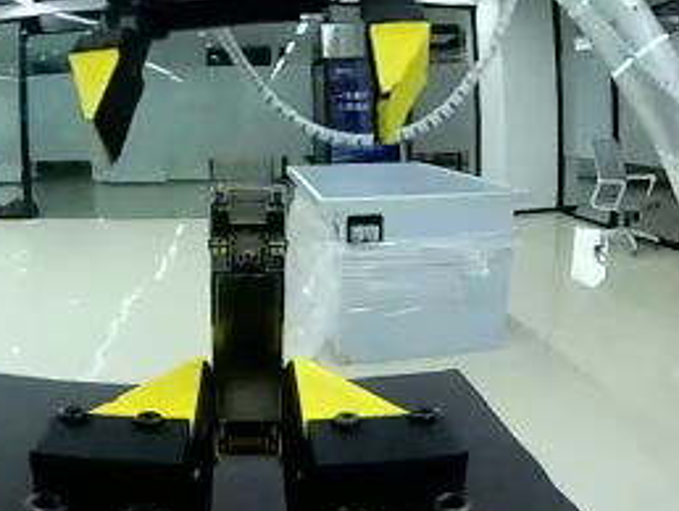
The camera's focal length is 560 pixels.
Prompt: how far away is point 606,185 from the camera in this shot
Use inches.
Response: It's about 196.2 inches away.

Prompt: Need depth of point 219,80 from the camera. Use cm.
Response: Around 543.2 centimeters.

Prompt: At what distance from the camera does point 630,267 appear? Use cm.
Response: About 401.8 centimeters from the camera.

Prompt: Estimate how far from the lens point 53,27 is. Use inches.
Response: I'd say 196.4 inches.

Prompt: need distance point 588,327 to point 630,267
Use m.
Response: Straight line: 1.485 meters.

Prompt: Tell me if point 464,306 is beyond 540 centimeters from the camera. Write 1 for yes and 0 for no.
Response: 0

